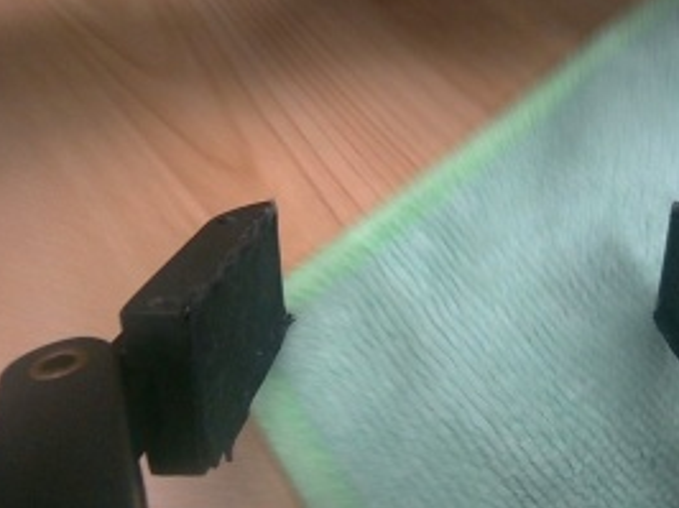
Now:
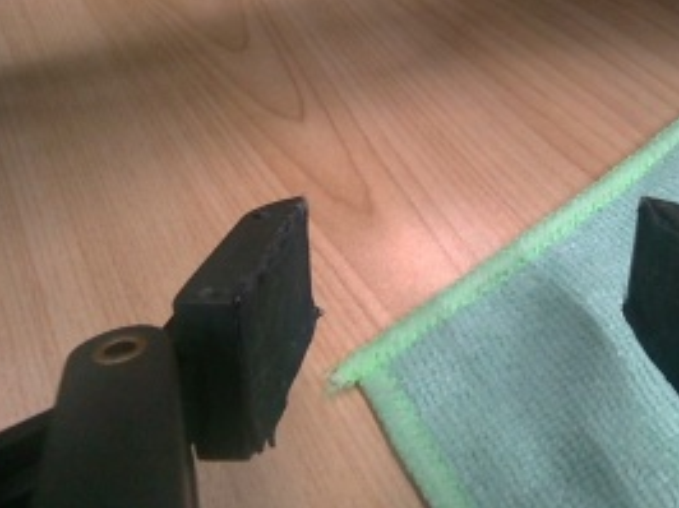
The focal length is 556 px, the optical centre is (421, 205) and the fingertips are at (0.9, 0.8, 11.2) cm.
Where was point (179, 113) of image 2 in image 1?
[50, 94]
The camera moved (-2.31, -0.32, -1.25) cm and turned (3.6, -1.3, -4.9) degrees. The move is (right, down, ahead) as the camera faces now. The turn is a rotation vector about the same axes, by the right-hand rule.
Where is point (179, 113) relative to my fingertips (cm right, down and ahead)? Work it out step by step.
In image 1: (50, 94)
Lens distortion: small
Without the rotation = (50, 94) rotated by (-3.6, 1.3, 4.9) degrees = (81, 101)
Disparity in x = 81 - 179 = -98 px
Pixels from centre = 81 - 421 = -340 px
Depth = (focal length · move right - pixels from centre · move ahead) / disparity = (556 · (-2.31) - (-340) · (-1.25)) / (-98) = (-1284.36 - 425) / (-98) = -1709.36 / (-98) = 17.4 cm
Right of the camera = (x - centre x) · depth / focal length = (179 - 421) · 17.4 / 556 = -7.6 cm
Down from the camera = (y - centre y) · depth / focal length = (113 - 205) · 17.4 / 556 = -2.9 cm
From the fingertips = (right, down, depth) - fingertips = (-7.6, -2.9, 17.4) - (0.9, 0.8, 11.2) = (-8.5, -3.7, 6.2) cm
Between the fingers? no
